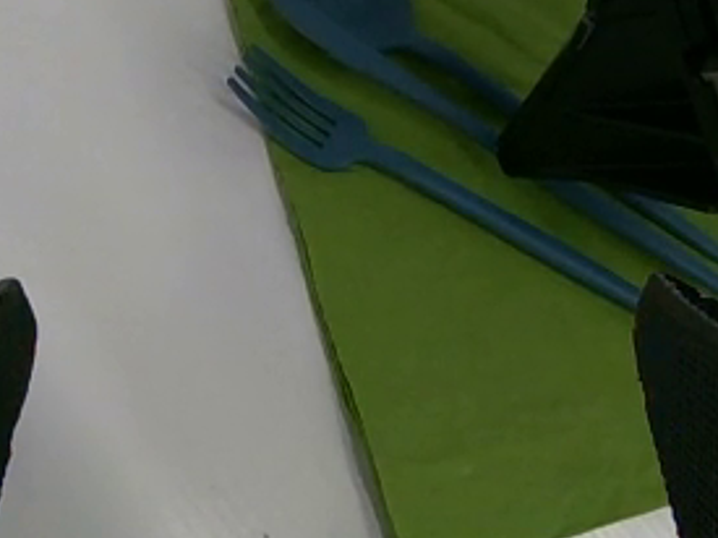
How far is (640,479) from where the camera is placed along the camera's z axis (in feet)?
0.988

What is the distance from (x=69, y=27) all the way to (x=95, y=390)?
116 mm

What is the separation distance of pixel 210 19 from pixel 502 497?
0.173 m

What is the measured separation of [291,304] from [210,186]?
44 millimetres

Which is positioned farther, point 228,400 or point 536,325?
point 536,325

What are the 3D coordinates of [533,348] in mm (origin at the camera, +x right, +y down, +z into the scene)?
(52, 23, 309)

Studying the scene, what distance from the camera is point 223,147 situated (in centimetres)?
31.2

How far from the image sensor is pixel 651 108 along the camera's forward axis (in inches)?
10.40

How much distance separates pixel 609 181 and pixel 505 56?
74mm

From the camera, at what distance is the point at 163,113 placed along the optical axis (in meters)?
0.311

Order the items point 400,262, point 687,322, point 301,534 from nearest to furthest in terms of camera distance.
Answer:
point 687,322 < point 301,534 < point 400,262

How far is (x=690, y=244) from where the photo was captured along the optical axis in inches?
13.04

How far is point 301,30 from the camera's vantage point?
320 mm

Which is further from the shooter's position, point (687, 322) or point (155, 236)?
point (155, 236)

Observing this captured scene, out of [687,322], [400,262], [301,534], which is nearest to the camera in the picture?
[687,322]

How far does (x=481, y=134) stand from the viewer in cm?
32.8

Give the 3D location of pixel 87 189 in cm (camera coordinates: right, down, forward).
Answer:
(-8.1, -2.4, 29.9)

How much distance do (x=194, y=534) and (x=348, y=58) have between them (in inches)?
5.95

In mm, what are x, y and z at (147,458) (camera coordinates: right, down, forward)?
(-58, 51, 279)

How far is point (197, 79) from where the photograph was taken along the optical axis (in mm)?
318

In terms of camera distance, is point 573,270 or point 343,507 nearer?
point 343,507

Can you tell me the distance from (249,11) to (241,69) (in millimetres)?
22

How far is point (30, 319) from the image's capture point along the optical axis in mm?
149
